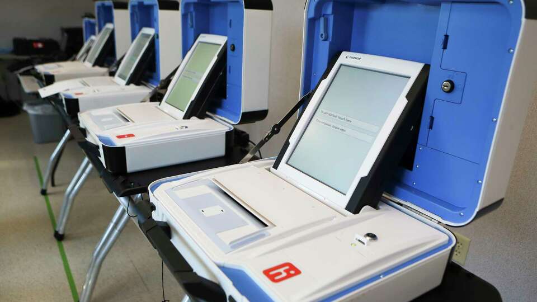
Please tell me the depth of the gray trash bin at [45, 122] as seen from the camera. [m]
about 3.613 meters

Estimate the camera's range to the white plastic machine base at [154, 137]. [m]
about 1.482 meters

What's the camera depth reading for the screen bezel at [377, 143]? [m]
about 1.132 meters

distance from the spot at [483, 170] to the ballot slot at [219, 215]? [m]
about 0.544 meters

Judging from the image, how far is the gray screen at [346, 125] from the gray trash bin at [45, 122]? [m]
about 2.968 meters

Camera distance of the ballot slot at [219, 215]? [m]
about 1.097 meters

Report the depth value at the gray screen at [346, 125]. [m]
about 1.219 meters

